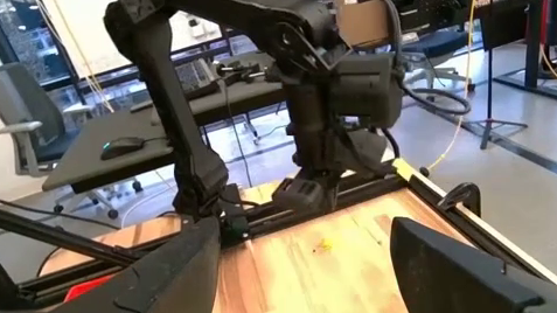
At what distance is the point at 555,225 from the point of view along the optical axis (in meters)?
1.69

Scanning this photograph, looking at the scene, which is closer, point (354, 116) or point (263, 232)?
point (354, 116)

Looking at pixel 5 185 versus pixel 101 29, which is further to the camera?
pixel 5 185

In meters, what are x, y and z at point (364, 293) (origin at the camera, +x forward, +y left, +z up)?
(0.509, -0.118, -0.187)

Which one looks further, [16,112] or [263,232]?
[16,112]

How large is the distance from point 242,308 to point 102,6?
9.459 ft

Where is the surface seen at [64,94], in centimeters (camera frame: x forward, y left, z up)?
(315.6, 180.0, 52.6)

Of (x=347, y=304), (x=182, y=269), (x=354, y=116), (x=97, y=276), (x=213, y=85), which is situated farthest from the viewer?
(x=213, y=85)

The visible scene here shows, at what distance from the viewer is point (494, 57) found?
3.74 meters

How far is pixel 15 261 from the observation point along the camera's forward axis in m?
2.31

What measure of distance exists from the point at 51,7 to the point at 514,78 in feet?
12.00

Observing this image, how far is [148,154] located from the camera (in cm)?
100.9

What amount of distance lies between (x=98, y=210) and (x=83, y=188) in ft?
6.47

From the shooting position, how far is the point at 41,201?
3060 millimetres

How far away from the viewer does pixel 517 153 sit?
226.6 cm

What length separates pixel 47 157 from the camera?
251.2cm

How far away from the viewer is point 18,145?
7.846ft

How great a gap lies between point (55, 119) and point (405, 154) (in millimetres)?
2513

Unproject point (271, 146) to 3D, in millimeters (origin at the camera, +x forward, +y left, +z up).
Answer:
(3080, 57, 79)

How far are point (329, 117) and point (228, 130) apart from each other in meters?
3.20

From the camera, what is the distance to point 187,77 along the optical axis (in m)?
1.21

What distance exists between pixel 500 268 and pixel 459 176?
2351 mm

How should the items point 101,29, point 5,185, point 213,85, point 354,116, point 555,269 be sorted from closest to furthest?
point 354,116, point 213,85, point 555,269, point 101,29, point 5,185
